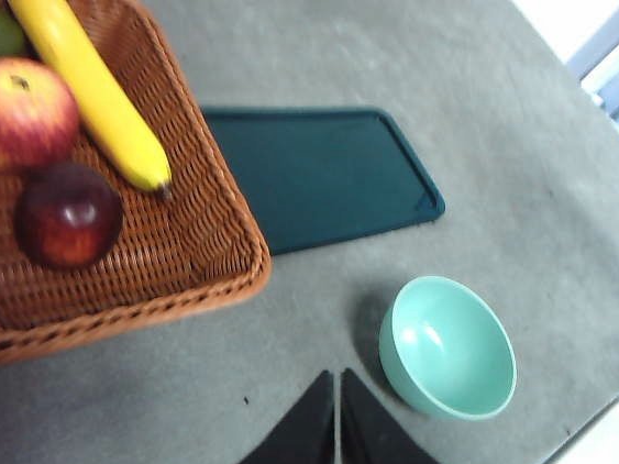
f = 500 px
Between the plum at <68, 216> and the red-orange fruit at <21, 111>, the end-of-arm tool is nearest to the plum.
You point straight at the yellow banana at <94, 92> after moving 17.6 cm left and 6.0 cm up.
Measured from the camera, the yellow banana at <94, 92> is 36.1 cm away.
The side offset from the fingertips to the brown wicker basket at <209, 249> works out to 9.5 cm left.
The fingertips would come level with the brown wicker basket at <209, 249> after a forward move of 24.2 cm.
